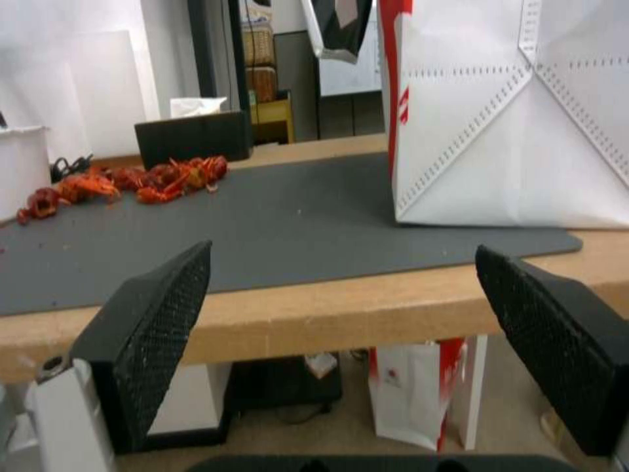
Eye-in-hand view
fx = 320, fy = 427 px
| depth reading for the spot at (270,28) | 240.8 centimeters |
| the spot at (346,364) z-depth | 134.0 centimeters |
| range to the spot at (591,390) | 7.3 centimeters |
